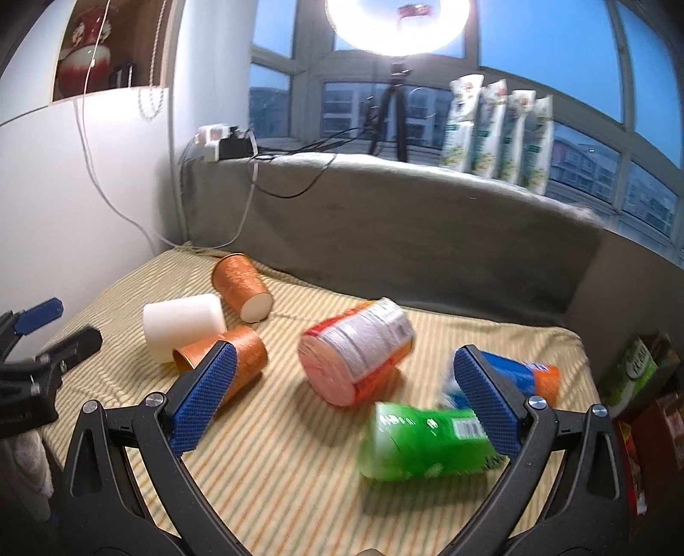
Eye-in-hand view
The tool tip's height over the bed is 5.6 inches.
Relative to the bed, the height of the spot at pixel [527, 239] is 5.0 inches.
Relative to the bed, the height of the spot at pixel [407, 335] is 2.3 inches.
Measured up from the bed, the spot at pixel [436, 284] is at 0.7 inches.
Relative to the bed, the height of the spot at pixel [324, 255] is 1.3 inches.
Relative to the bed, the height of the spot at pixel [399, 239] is 3.2 inches.
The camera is 9.3 inches above the bed.
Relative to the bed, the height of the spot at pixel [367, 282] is 0.0 inches.
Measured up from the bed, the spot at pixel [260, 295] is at 1.7 inches.
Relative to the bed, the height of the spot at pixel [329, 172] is 6.8 inches.
